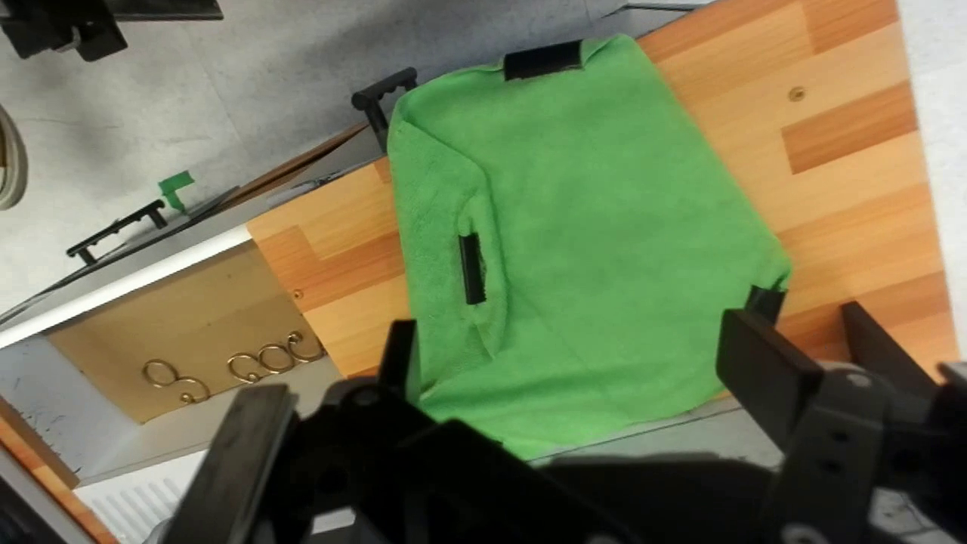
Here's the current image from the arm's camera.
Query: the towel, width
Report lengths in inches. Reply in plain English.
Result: It's about 8.6 in across.
